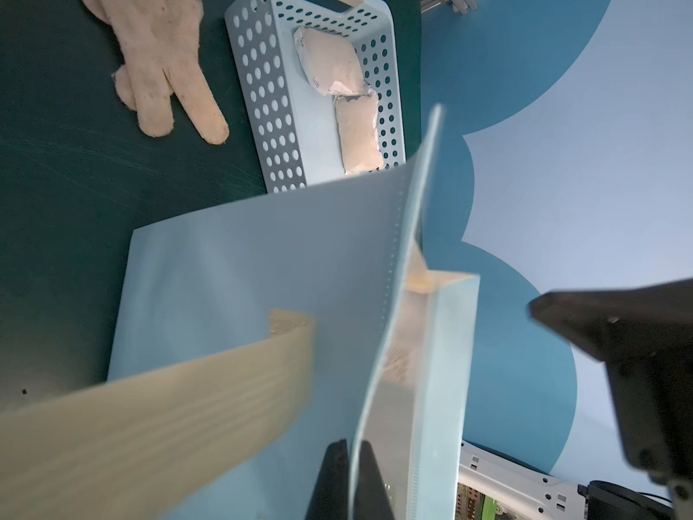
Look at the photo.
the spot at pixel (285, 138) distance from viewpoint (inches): 12
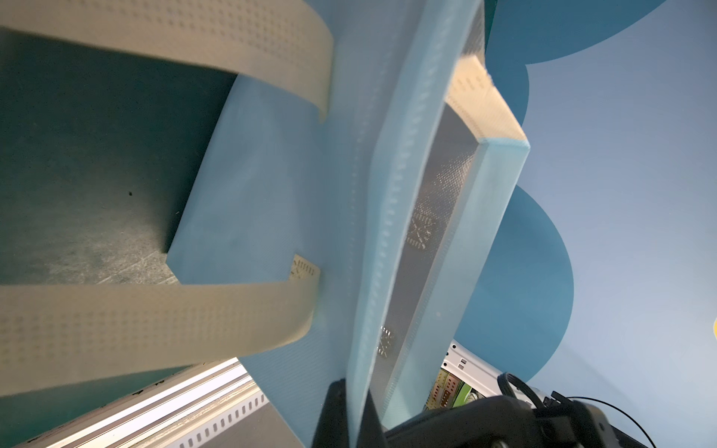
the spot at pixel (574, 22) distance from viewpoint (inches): 19
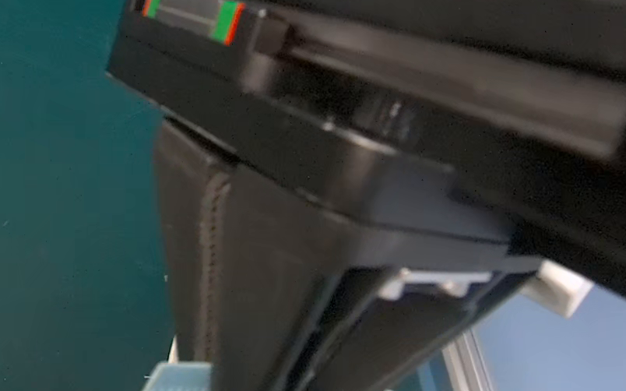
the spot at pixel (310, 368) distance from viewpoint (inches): 4
